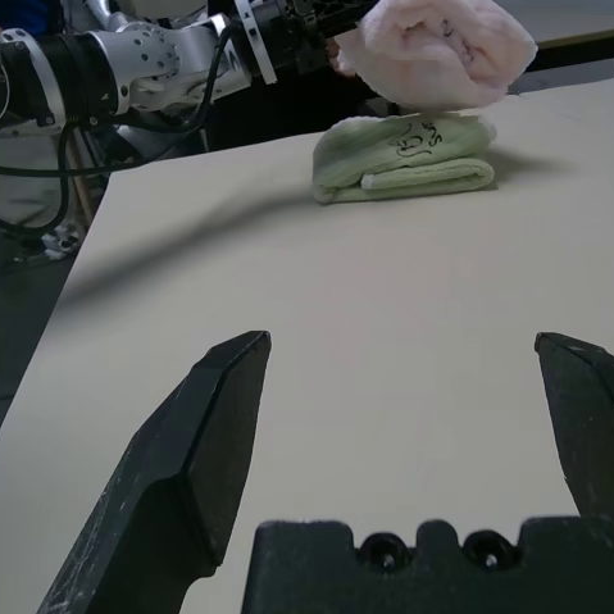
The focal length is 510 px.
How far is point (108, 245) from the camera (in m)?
0.44
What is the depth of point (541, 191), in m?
0.46
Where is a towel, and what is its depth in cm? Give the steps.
Pixel: (439, 50)
Endpoints: (339, 55), (535, 55)
Span in the image = 535 - 339 = 196 px
True span ≈ 17.0 cm
Distance = focal length * true span / span in the image = 510 * 17.0 / 196 = 44.2 cm
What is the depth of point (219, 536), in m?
0.09
